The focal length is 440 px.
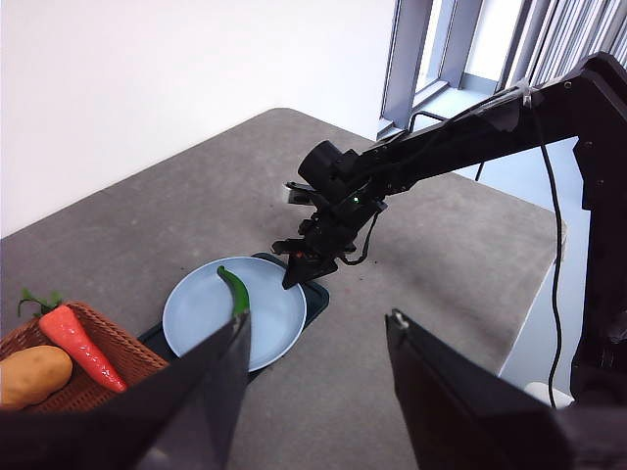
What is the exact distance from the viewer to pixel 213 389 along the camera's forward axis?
9.6 centimetres

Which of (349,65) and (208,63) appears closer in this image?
(208,63)

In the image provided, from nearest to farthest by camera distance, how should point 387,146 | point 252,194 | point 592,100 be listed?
point 592,100 → point 387,146 → point 252,194

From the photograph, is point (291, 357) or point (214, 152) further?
point (214, 152)

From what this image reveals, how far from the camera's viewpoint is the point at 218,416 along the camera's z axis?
10.1cm

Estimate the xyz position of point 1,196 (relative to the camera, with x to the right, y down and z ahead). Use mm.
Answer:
(-531, -66, 742)

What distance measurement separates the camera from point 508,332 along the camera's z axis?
68.1 centimetres

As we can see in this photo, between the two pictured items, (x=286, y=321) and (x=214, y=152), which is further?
(x=214, y=152)

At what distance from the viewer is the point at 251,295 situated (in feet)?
2.298

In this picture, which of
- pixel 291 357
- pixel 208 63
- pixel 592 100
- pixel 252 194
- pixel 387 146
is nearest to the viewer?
pixel 592 100

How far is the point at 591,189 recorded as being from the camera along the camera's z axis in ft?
1.350

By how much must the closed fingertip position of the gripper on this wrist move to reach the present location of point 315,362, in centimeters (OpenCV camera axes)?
(-0.7, 15.0, 48.5)

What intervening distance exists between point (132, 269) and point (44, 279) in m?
0.130

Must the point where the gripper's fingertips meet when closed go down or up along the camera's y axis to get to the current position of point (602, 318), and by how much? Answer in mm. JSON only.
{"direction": "down", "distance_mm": 56}

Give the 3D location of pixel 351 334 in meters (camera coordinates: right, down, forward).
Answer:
(0.045, 0.147, 0.659)

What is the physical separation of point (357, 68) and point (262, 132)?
0.568 meters

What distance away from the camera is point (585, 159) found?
401mm

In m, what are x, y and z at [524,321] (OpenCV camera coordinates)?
(0.319, 0.135, 0.699)

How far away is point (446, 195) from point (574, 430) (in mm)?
935

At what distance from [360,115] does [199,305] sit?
1.198 m

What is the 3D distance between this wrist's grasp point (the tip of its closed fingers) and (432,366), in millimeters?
45

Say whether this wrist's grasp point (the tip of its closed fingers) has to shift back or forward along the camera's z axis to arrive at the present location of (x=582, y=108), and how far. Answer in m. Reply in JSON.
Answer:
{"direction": "forward", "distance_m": 0.249}

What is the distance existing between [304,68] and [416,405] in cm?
127.3

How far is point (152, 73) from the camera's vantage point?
2.875 feet

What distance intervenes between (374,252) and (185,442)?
728 millimetres

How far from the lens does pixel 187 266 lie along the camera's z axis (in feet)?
2.446

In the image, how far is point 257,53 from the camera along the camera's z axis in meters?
1.089
